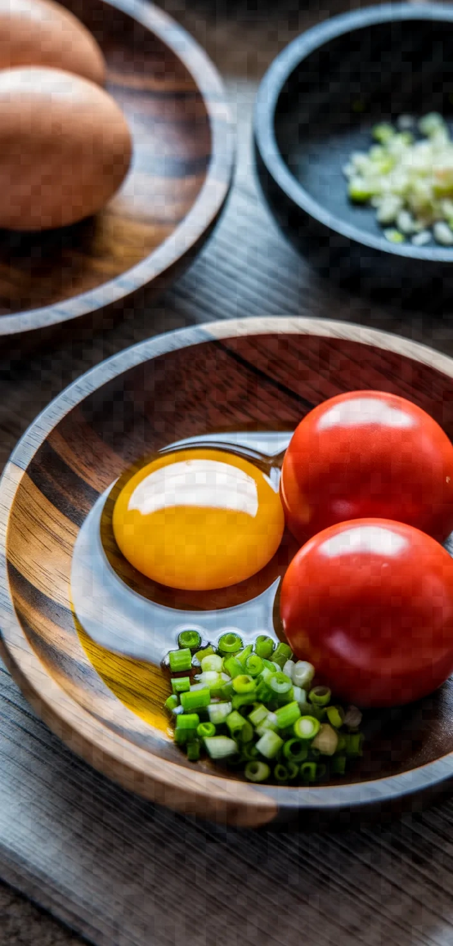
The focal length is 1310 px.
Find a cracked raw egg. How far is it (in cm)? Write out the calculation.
Position in the image: (198, 518)
Opposite edges: (113, 522), (284, 517)
Span in the image = sqrt((284 - 113)^2 + (522 - 517)^2) = 171 px
Real span ≈ 4.0 cm
Depth = focal length * real span / span in the image = 1310 * 4.0 / 171 = 30.6 cm
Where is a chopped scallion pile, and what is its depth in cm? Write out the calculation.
Position in the image: (258, 713)
Opposite edges: (164, 661), (357, 756)
Span in the image = sqrt((357 - 164)^2 + (756 - 661)^2) = 215 px
Real span ≈ 4.6 cm
Depth = focal length * real span / span in the image = 1310 * 4.6 / 215 = 28.0 cm
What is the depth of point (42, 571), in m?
0.30
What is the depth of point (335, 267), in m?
0.37
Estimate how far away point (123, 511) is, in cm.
31.3
